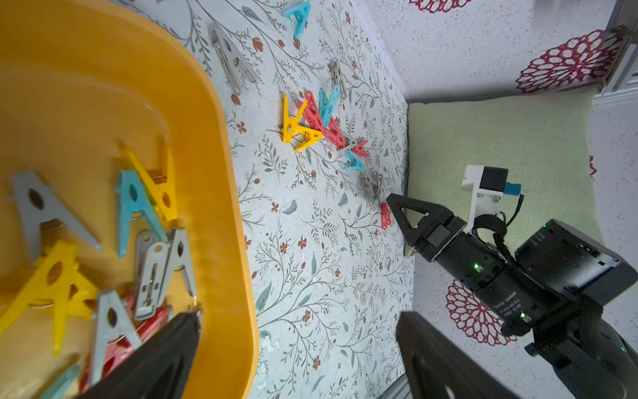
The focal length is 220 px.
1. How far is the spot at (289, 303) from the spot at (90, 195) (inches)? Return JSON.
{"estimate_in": 8.9}
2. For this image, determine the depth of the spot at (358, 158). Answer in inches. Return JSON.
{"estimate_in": 16.2}
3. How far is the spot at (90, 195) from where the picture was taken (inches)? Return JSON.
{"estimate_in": 5.7}
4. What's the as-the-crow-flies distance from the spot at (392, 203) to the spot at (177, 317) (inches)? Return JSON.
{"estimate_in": 12.7}
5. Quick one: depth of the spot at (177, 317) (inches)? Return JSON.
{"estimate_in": 3.4}
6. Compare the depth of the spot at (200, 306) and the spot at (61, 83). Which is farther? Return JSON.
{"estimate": "spot at (200, 306)"}
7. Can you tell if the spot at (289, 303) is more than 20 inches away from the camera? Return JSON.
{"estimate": false}
